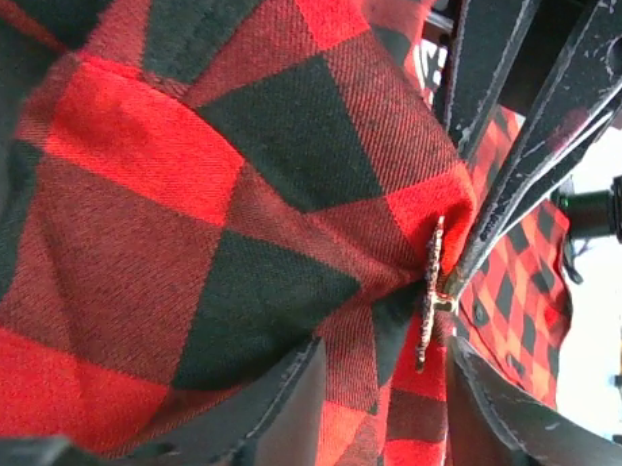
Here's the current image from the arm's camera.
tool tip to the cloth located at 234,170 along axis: 1.9 cm
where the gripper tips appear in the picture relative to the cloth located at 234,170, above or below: Below
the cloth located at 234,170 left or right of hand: Left
